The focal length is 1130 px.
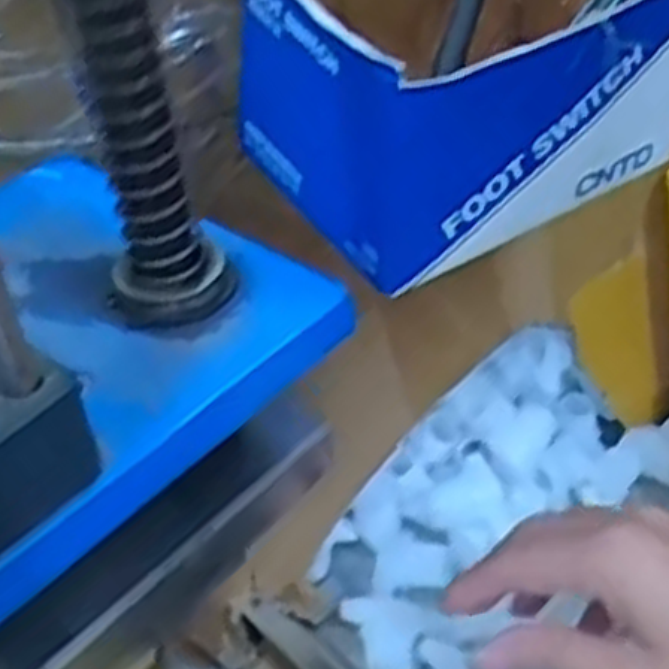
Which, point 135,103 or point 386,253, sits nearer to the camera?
point 135,103

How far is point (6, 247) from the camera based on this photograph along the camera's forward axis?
327mm

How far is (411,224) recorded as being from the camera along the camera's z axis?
31.0cm

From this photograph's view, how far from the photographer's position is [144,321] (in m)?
0.29

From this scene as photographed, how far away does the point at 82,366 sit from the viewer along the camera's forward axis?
0.28 meters

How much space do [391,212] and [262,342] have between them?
5.2 cm

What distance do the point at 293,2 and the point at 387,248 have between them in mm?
69

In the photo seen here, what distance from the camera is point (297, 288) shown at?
0.982ft

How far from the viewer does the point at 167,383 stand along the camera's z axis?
0.913 ft

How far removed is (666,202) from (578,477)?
0.430 ft

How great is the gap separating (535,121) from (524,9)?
0.11m

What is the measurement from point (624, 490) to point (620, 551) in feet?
0.48

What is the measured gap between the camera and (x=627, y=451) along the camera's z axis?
53.0 cm

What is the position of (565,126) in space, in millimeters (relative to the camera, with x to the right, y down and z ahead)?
(65, -59, 315)

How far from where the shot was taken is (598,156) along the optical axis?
33.9 centimetres

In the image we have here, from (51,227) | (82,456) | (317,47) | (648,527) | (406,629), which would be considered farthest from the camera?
(406,629)

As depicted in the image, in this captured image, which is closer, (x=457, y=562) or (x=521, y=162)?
(x=521, y=162)

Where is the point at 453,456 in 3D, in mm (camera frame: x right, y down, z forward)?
(54, 55, 513)

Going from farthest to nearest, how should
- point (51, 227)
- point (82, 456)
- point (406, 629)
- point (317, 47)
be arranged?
point (406, 629) > point (51, 227) > point (317, 47) > point (82, 456)

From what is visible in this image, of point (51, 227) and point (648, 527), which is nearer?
point (51, 227)

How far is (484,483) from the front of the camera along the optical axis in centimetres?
47.9

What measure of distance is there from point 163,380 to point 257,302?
0.03 m

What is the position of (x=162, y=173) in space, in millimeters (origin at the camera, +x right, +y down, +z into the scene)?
(-41, -39, 278)
